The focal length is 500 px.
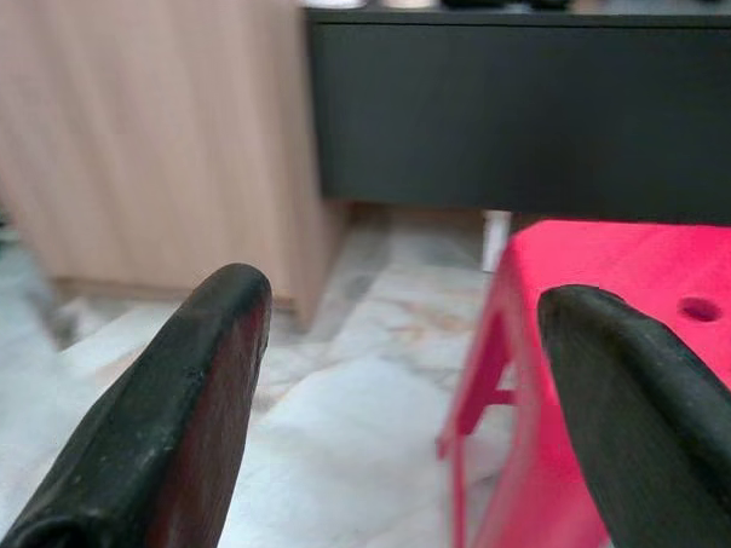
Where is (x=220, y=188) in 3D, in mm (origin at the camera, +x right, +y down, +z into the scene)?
(-238, -142, 816)

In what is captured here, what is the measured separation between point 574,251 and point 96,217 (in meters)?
0.82

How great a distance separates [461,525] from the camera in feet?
2.10

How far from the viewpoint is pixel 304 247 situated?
91.9cm

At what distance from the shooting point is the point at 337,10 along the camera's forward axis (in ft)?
2.57

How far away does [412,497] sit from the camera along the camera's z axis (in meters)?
0.72

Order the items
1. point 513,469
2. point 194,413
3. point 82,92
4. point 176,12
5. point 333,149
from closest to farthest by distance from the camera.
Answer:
point 194,413
point 513,469
point 176,12
point 82,92
point 333,149

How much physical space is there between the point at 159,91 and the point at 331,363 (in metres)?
0.54

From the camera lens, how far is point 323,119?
0.89 meters

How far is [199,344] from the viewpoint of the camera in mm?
69

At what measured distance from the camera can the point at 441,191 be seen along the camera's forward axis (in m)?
0.93

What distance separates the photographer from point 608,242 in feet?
1.49

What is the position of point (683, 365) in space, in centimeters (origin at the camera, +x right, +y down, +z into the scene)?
(4.4, 1.3, 6.8)

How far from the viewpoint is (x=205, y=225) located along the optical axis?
0.87 meters

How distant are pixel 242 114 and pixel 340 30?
22.4 centimetres

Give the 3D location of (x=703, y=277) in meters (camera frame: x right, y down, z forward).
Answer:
(0.283, 0.003, 0.406)

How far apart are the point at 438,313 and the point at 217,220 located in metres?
0.48

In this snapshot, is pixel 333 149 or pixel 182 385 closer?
pixel 182 385

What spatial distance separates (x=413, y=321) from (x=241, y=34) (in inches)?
24.11

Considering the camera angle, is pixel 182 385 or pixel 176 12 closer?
pixel 182 385

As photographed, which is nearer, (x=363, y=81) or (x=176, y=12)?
(x=176, y=12)

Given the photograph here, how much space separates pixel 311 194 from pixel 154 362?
882 mm

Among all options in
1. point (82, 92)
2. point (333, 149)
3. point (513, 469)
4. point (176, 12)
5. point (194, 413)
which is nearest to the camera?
point (194, 413)
